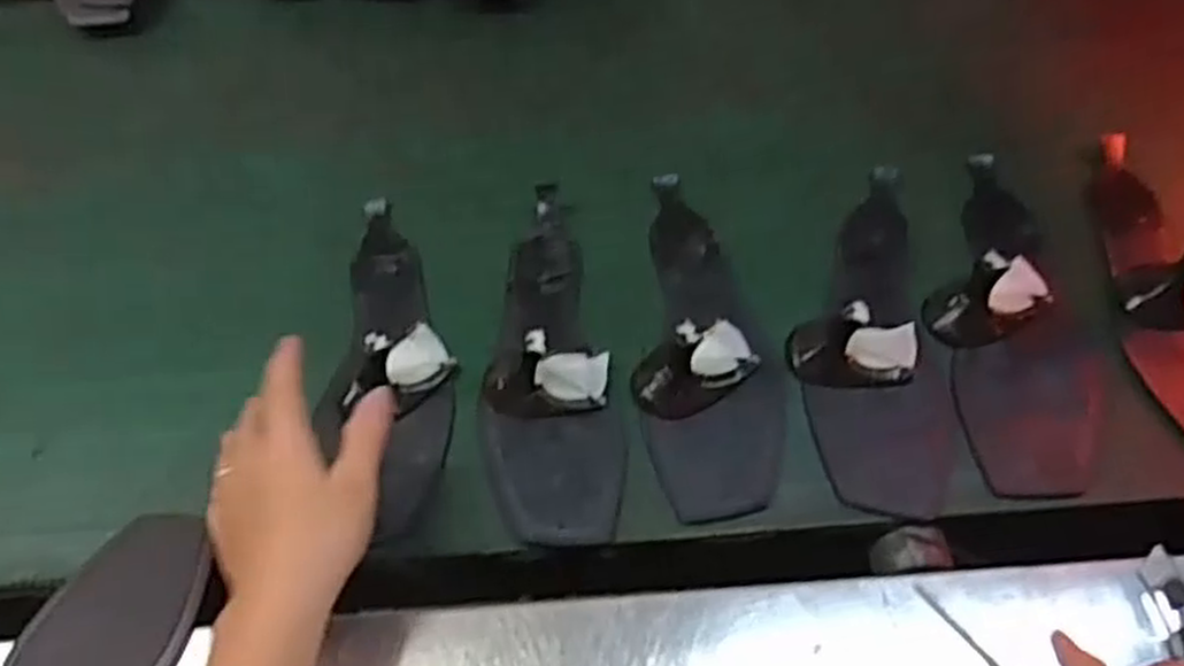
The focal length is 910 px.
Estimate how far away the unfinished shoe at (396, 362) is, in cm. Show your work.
Edges: (377, 198), (386, 541)
Real size across the line of sight ≈ 21.4 cm
Size in the image = √((386 − 377)² + (541 − 198)²) = 343 px
Depth = focal length × real size / size in the image = 910 × 21.4 / 343 = 56.8 cm
